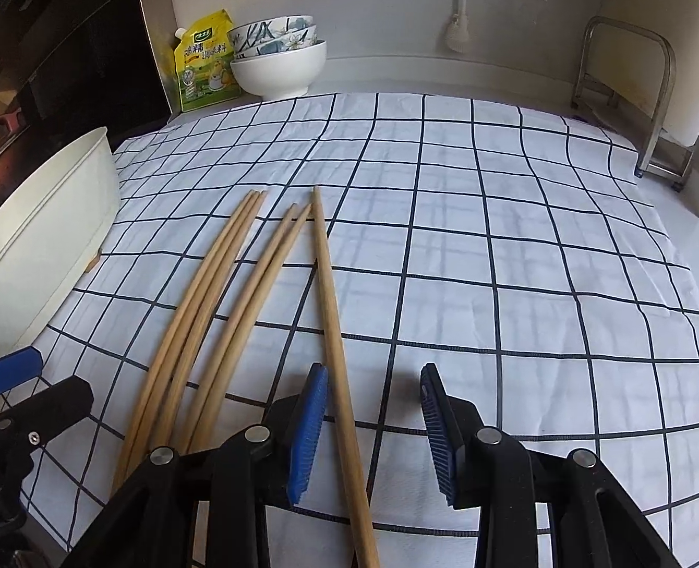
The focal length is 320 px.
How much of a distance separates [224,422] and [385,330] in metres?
0.083

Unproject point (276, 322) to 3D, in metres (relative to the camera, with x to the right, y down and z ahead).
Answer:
(-0.036, 0.018, 0.153)

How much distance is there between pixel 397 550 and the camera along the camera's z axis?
0.082m

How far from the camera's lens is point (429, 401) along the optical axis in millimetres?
98

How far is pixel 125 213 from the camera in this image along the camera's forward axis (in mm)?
254

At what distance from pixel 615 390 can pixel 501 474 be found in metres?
0.101

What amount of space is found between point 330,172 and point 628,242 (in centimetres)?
22.8

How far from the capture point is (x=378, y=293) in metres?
0.157

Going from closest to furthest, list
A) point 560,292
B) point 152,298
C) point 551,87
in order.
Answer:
point 560,292, point 152,298, point 551,87

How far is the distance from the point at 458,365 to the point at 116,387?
0.575 feet

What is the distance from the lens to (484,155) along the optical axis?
0.790ft

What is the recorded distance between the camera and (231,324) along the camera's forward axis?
15.0cm

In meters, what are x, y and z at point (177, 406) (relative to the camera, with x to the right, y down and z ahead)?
(-0.081, 0.055, 0.125)

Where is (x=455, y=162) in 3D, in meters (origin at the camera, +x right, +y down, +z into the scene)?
(0.083, -0.098, 0.234)

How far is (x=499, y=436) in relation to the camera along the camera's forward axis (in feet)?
0.228

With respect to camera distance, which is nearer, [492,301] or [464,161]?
[492,301]

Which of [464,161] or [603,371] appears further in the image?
[464,161]

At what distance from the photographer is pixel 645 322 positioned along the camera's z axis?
0.121 metres

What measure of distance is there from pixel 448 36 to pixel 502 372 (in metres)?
0.464

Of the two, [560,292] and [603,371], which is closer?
[603,371]

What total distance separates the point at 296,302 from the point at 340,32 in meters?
0.455

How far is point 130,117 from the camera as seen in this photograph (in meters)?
0.452

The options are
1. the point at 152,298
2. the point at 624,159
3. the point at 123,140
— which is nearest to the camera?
the point at 152,298
